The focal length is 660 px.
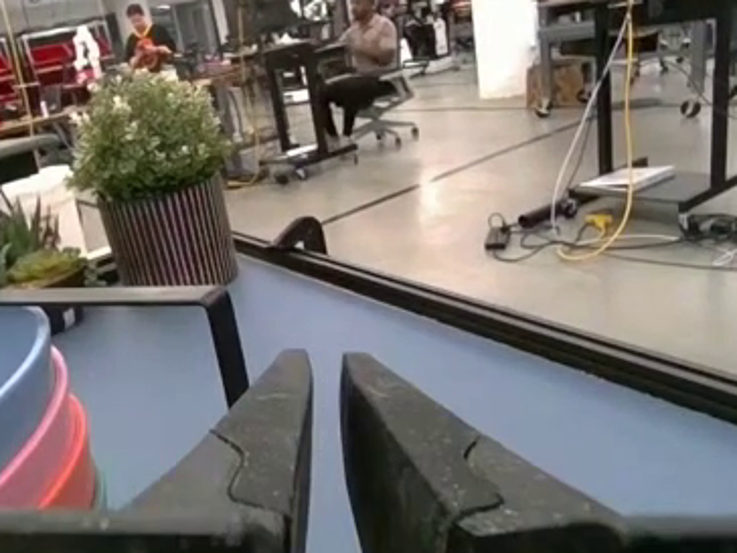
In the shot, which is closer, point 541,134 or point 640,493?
point 640,493

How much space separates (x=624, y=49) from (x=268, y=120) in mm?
2821

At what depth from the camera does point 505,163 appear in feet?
14.88

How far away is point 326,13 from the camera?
5225 millimetres

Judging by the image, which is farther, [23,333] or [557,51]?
[557,51]

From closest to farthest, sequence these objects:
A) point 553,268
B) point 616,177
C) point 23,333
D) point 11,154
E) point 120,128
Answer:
point 23,333, point 120,128, point 11,154, point 553,268, point 616,177

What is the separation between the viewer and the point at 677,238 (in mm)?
2973

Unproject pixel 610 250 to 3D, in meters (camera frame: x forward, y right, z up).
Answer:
(2.956, 1.001, 0.113)

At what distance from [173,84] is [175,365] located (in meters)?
0.28

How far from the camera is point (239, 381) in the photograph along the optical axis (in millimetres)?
183

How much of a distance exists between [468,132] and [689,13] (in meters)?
2.61

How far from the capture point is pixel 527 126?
5247mm

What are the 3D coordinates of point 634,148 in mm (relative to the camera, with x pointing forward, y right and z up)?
(3994, 1488, 730)

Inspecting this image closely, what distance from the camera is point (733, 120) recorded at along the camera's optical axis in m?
3.60

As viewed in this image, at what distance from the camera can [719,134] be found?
3057mm

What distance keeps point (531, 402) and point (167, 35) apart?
5099 millimetres

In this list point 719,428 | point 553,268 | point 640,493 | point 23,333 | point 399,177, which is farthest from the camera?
point 399,177

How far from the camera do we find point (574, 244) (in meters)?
3.08

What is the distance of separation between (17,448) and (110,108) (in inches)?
20.44

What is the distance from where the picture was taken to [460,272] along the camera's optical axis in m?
2.95

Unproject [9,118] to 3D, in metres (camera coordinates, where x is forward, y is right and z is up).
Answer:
(4.565, -2.700, 1.194)

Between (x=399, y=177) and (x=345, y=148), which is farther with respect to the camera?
(x=345, y=148)

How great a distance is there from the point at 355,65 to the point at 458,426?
514.4cm
